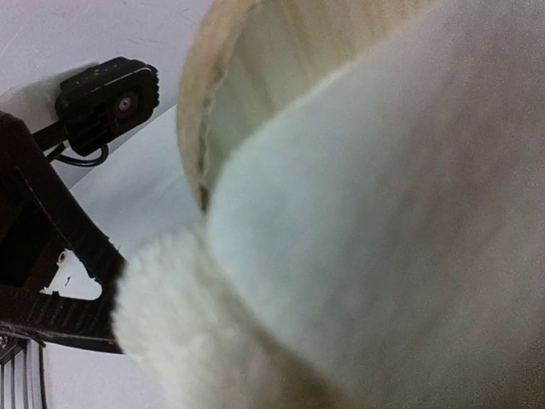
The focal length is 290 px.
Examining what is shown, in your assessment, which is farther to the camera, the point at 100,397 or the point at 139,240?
the point at 139,240

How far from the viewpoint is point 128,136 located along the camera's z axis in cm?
40.6

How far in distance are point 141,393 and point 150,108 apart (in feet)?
0.570

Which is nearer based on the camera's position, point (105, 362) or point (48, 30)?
point (105, 362)

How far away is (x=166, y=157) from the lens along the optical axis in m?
0.314

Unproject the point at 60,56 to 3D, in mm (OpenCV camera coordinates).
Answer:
(-293, -206, 298)

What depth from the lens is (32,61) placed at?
0.277 metres

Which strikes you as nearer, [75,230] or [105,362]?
[75,230]

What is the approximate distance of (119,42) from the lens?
33.2 cm

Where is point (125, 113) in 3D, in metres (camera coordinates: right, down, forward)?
(-0.075, -0.046, 0.133)

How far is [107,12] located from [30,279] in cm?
38.6

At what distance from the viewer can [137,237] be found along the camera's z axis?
244 millimetres

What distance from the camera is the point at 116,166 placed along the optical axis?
36.5 centimetres

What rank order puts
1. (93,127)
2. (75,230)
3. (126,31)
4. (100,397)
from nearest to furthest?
(75,230) < (93,127) < (100,397) < (126,31)

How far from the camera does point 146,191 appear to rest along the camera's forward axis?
0.287 meters

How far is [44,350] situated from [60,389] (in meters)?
0.056

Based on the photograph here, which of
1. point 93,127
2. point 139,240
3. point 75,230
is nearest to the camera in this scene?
point 75,230

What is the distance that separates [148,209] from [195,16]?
30.0 centimetres

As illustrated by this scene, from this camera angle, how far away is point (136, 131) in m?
0.408

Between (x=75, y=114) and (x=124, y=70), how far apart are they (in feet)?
0.104

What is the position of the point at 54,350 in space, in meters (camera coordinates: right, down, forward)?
(-0.200, 0.135, 0.194)

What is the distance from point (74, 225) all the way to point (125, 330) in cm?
3.2

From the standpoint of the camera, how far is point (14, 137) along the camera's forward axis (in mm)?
65
